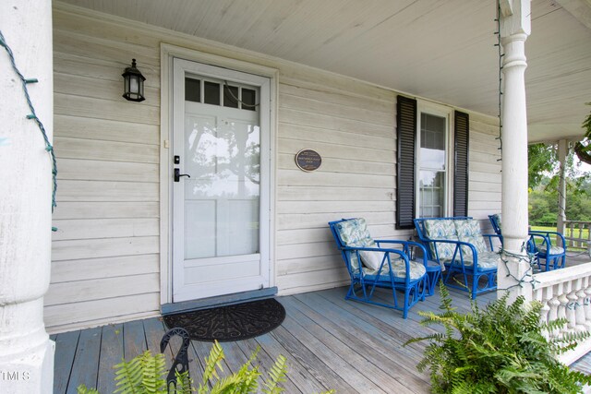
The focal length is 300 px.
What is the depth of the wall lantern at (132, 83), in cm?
239.5
